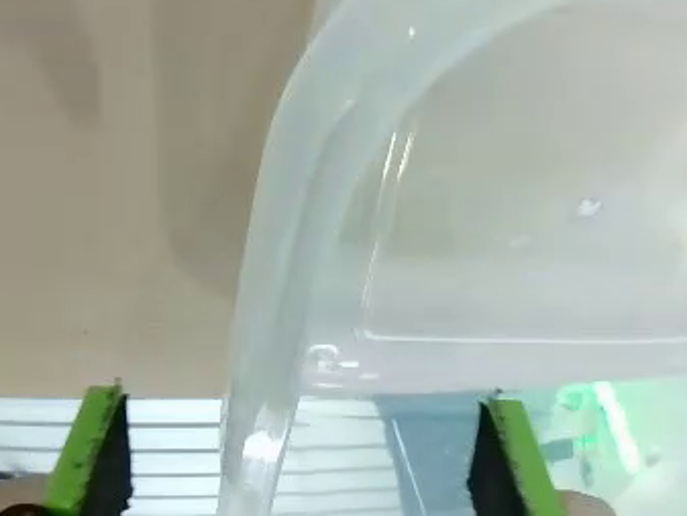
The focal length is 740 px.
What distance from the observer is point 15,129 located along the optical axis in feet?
0.58

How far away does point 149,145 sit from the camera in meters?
0.20

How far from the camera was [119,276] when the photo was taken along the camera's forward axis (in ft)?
0.73

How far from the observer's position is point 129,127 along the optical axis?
0.19 meters

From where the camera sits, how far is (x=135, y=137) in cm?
19.3

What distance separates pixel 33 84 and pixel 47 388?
0.385ft

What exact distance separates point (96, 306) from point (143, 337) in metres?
0.02

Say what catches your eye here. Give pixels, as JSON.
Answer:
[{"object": "basket", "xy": [588, 149]}]

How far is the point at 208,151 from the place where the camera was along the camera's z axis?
20.3 cm

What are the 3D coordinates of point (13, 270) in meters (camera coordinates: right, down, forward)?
(-0.098, 0.004, 0.205)

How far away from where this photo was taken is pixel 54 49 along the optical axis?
0.17 metres

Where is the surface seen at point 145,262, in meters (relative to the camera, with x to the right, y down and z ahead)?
(-0.061, 0.001, 0.222)

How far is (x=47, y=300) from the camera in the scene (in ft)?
0.71

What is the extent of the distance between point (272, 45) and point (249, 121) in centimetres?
2.3
